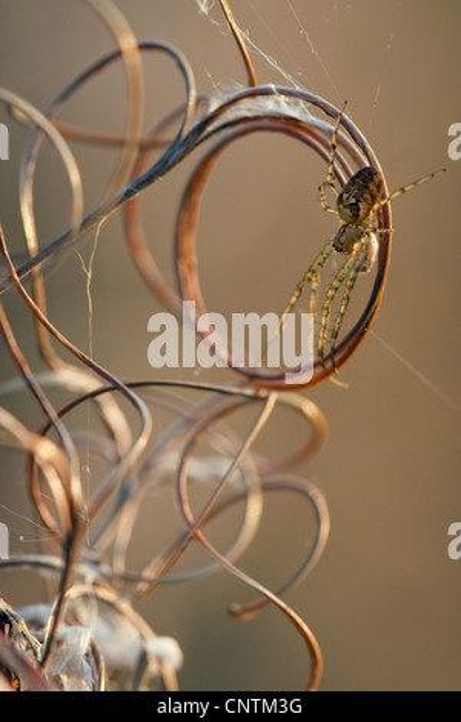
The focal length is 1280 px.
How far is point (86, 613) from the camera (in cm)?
9.2
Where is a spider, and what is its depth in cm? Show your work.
Pixel: (348, 238)
Edges: (320, 358), (344, 103)
Span in the image = √((344 − 320)² + (358 − 103)²) = 256 px
Physical span ≈ 1.7 cm
Depth = focal length × physical span ÷ span in the image = 1280 × 1.7 ÷ 256 = 8.5 cm
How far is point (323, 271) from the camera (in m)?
0.103
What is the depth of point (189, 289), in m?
0.087
